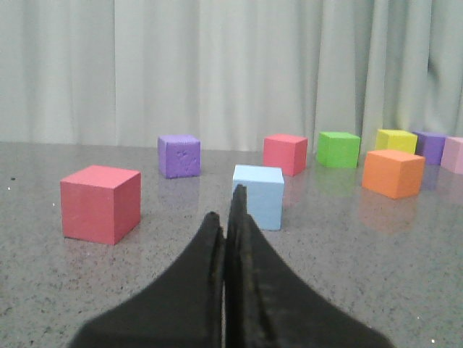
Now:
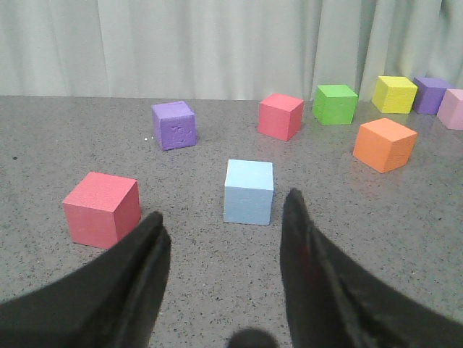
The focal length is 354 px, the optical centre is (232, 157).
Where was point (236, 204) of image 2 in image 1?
hidden
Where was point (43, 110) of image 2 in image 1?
[48, 151]
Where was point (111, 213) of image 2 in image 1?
[112, 190]
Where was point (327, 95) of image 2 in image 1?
[330, 136]
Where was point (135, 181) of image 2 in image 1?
[138, 173]
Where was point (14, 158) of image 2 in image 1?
[13, 179]
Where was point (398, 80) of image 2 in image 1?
[398, 131]
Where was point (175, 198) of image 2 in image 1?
[178, 209]
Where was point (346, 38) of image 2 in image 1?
[343, 92]
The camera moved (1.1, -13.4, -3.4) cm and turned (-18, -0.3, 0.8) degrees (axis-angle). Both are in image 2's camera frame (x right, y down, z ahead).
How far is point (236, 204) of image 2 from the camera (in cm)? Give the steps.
In image 1: hidden, so can't triangulate
Depth ~ 43.8 cm
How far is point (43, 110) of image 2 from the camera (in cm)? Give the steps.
In image 1: (48, 151)
Lens distortion: small
Without the rotation = (48, 151) rotated by (18, 0.3, -0.8) degrees = (39, 38)
Disparity in y = 38 - 110 = -72 px
Pixels from centre = 38 - 157 = -119 px
Depth = (focal length * move down - pixels from centre * move ahead) / disparity = (354 * (-13.4) - (-119) * (-3.4)) / (-72) = (-4743.6 - 404.6) / (-72) = -5148.2 / (-72) = 71.5 cm
